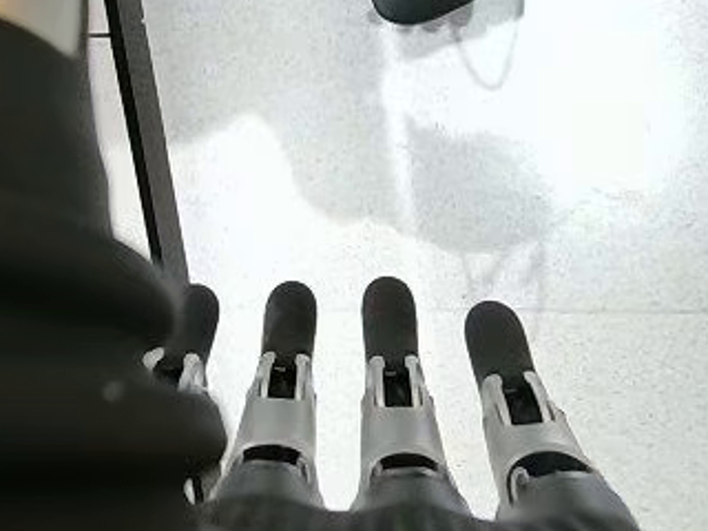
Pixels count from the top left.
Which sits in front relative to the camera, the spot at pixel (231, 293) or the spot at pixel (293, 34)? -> spot at pixel (293, 34)
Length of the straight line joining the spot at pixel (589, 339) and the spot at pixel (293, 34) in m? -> 0.376
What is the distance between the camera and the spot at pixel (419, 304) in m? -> 0.662
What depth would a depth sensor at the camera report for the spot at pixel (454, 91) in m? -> 0.595
